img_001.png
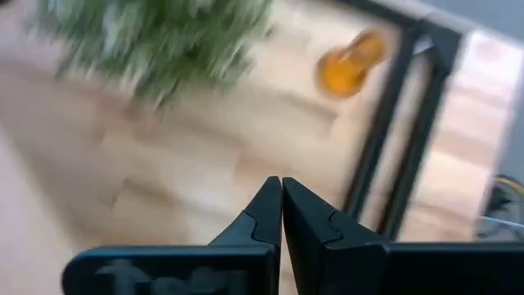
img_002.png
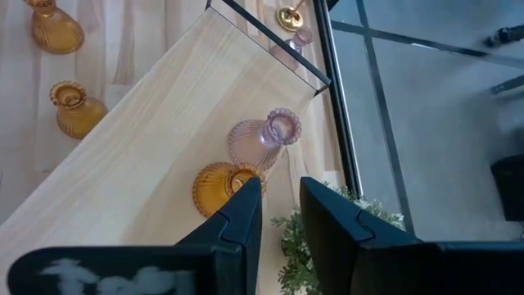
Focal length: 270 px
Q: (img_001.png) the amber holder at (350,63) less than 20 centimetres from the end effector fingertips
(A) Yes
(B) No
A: B
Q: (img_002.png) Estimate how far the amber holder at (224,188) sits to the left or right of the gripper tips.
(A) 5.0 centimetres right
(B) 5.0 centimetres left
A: B
